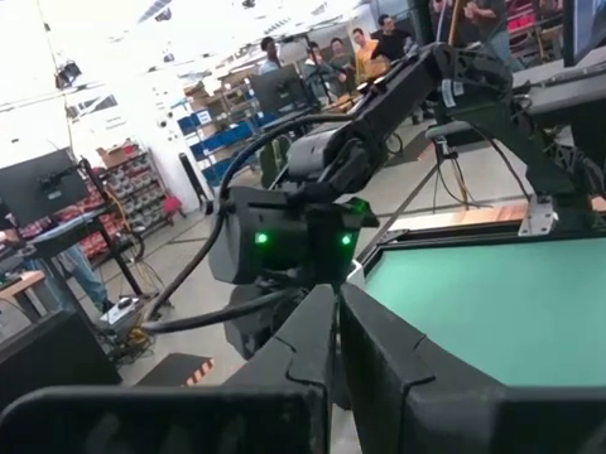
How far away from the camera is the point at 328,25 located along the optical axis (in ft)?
16.91

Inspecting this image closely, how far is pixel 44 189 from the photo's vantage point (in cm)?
311.6

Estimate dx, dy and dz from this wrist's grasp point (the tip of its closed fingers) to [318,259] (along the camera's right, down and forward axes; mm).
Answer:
(4, 7, 240)

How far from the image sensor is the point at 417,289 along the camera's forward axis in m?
0.74

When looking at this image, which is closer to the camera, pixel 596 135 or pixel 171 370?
pixel 596 135

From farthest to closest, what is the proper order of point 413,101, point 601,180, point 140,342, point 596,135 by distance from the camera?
point 140,342 > point 596,135 > point 601,180 > point 413,101

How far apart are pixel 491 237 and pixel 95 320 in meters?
3.33

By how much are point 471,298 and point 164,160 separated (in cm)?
559.7

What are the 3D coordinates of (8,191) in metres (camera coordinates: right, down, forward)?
(-2.142, -0.261, 2.928)

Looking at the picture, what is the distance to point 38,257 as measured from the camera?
3088 millimetres

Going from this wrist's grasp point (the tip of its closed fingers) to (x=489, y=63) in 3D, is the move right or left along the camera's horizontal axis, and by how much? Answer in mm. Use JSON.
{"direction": "right", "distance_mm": 198}

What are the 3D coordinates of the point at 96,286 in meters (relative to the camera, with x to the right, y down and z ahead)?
(-1.741, 0.506, 3.413)

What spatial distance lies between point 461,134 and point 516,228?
455mm

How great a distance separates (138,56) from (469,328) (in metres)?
5.86

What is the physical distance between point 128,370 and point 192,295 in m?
0.91

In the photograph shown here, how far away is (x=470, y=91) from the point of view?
477mm

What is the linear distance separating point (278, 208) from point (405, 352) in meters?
0.27

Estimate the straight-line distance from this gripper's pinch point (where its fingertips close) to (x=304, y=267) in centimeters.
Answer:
24.2

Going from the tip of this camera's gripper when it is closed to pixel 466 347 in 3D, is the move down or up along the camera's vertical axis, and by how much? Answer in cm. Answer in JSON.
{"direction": "down", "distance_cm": 14.6}

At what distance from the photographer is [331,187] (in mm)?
327

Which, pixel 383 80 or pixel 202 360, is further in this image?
pixel 202 360

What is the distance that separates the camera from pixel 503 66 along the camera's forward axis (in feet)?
1.54

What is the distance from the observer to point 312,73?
500.4 cm

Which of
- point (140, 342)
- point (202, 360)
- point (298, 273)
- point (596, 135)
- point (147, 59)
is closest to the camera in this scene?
point (298, 273)

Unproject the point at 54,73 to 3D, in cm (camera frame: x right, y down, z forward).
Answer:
(-296.5, -183.2, 483.7)

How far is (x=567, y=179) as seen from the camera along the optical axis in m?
0.63

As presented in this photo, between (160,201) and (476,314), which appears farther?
(160,201)
